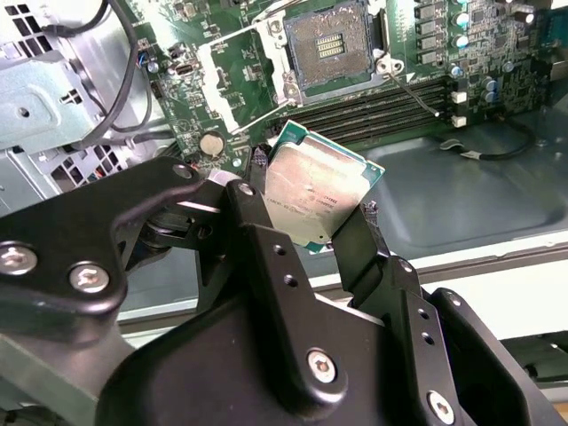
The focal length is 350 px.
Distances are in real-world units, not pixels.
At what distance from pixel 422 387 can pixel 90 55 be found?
12.57 inches

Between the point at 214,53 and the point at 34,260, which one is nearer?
the point at 34,260

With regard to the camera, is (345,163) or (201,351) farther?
(345,163)

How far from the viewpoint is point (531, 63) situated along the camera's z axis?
0.865ft

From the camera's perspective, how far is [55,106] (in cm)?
20.5

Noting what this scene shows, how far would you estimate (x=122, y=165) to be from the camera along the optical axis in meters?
0.33

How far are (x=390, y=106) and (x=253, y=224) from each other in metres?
0.23

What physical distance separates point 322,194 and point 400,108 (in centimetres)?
17.4

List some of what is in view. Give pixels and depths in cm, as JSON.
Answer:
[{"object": "cpu cover", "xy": [232, 85], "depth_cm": 27.7}]

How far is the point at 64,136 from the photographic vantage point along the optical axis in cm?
21.6

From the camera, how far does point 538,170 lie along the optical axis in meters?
0.23

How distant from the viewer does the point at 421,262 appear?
183 millimetres

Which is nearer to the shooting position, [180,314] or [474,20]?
[180,314]

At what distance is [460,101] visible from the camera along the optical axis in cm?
26.3

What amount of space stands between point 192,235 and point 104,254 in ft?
0.13

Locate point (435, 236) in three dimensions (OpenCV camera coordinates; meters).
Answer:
(0.091, 0.016, 0.210)

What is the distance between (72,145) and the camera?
0.23m

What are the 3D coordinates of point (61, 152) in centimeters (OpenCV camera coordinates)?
(-16.1, -4.2, 25.4)
